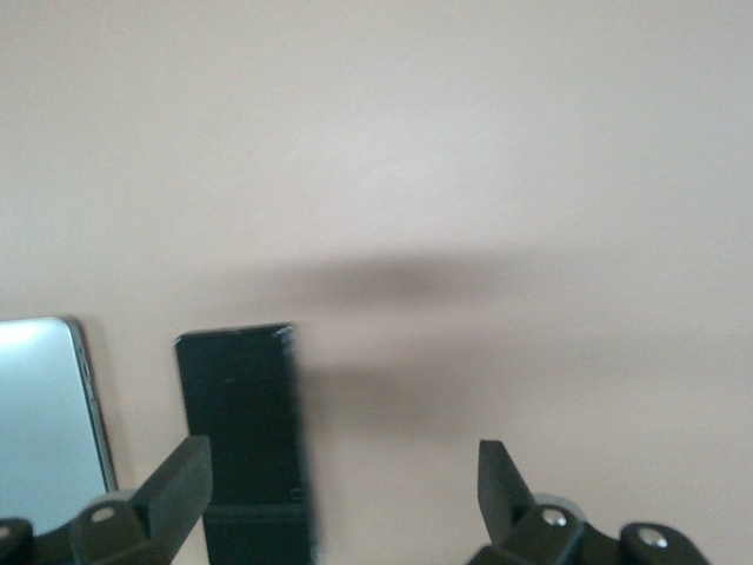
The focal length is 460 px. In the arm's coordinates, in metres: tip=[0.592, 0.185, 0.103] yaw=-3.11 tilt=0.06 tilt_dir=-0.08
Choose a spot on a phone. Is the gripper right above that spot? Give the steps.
Phone: pixel (55, 464)
Going straight down, the gripper lands at: (370, 362)
Error right in the picture ~ -0.201 m
Error up in the picture ~ -0.065 m
Picture right, in the arm's axes = (cos(yaw), sin(yaw)) = (cos(-3.11), sin(-3.11)) = (-1.000, -0.032)
Picture up, in the arm's axes = (-sin(yaw), cos(yaw)) = (0.032, -1.000)
Move = error right * picture right + error up * picture up = -0.201 * (-1.000, -0.032) + (-0.065) * (0.032, -1.000) = (0.199, 0.071) m
Goal = tip + move = (0.592, 0.185) + (0.199, 0.071) = (0.791, 0.256) m
Distance to move = sqrt(0.199**2 + 0.071**2) = 0.211 m
Lined up (within 0.02 m)? 0.211 >= 0.02, so no
